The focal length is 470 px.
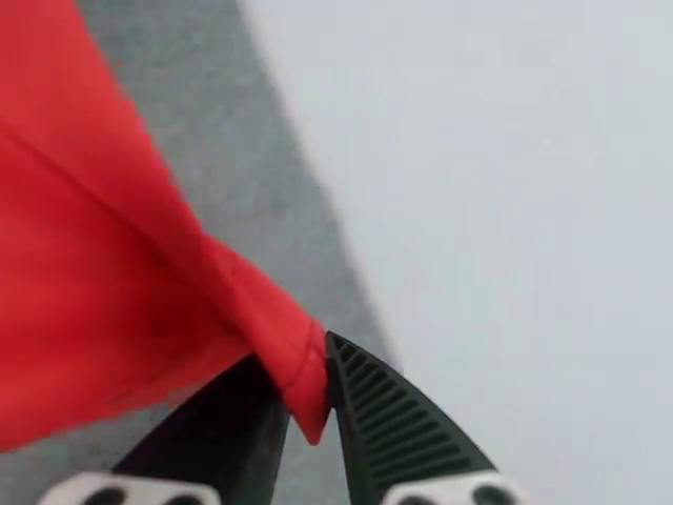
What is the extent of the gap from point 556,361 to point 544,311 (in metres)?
0.042

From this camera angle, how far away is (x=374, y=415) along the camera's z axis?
97 mm

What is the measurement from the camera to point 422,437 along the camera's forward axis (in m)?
0.090

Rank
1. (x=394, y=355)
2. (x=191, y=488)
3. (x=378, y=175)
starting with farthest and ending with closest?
(x=394, y=355) → (x=378, y=175) → (x=191, y=488)

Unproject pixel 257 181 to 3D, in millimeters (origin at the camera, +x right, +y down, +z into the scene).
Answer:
(-53, -42, 277)

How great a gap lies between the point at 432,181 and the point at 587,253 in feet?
0.362

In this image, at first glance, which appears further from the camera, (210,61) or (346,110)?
(346,110)

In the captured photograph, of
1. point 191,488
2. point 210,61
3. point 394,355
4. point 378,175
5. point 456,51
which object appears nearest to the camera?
point 191,488

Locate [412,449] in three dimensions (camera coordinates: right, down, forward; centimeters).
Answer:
(1.2, 3.6, 8.7)

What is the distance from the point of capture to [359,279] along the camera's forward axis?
0.369 metres

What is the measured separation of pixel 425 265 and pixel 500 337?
78mm

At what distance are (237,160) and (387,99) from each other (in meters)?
0.113

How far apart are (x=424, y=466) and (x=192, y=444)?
4.1cm

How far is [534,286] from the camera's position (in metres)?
0.332

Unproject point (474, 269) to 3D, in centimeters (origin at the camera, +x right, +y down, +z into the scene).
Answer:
(9.1, 1.2, 33.9)

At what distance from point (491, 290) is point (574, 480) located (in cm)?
18.0

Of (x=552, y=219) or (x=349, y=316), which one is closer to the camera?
(x=552, y=219)

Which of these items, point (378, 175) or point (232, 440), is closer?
point (232, 440)

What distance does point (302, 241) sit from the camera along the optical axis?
311mm

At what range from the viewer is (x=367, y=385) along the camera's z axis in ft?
0.351

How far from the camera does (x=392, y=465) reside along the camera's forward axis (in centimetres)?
8.4

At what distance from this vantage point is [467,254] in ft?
1.100

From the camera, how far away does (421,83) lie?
12.05 inches
